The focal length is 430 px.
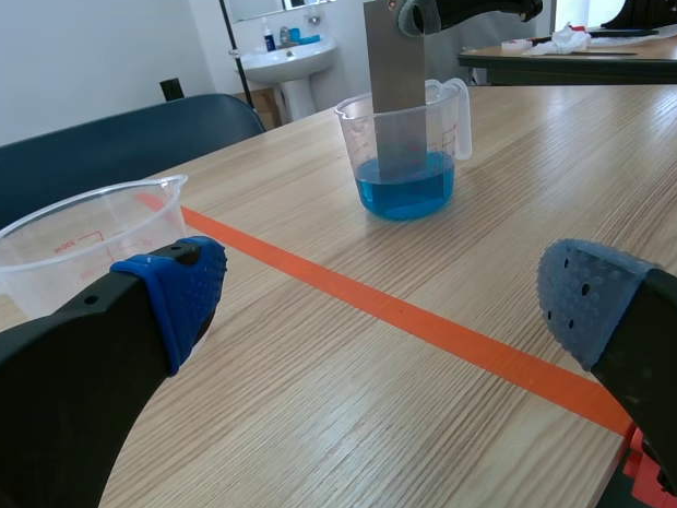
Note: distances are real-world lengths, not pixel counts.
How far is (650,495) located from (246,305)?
0.22 m

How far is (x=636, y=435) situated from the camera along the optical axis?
0.499ft

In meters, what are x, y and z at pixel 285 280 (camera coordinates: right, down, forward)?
(-0.036, 0.018, 0.292)

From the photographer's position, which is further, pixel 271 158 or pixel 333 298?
pixel 271 158

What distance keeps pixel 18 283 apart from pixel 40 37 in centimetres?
209.8

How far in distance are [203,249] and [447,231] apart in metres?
0.24

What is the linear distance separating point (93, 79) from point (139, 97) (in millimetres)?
199

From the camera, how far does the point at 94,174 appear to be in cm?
61.9

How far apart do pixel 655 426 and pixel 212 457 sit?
0.522 ft

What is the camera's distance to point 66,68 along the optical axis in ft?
6.00

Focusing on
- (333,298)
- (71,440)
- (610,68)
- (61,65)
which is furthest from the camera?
(61,65)

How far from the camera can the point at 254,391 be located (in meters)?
0.21

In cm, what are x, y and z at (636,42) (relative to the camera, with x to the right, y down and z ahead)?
(59.1, -42.2, 85.0)

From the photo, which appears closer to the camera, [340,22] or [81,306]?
[81,306]

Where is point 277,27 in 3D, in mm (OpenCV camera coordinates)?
(-336, -1257, 2399)

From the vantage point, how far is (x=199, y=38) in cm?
212.9

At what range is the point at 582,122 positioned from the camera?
473 millimetres

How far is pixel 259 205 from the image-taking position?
425 mm

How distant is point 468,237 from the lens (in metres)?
0.30

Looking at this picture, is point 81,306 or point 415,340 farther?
point 415,340

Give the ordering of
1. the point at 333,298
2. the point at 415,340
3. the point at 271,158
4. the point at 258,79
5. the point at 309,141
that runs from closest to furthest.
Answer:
the point at 415,340 → the point at 333,298 → the point at 271,158 → the point at 309,141 → the point at 258,79

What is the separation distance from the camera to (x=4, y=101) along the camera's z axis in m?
1.74

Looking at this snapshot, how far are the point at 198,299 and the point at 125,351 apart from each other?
0.03 meters
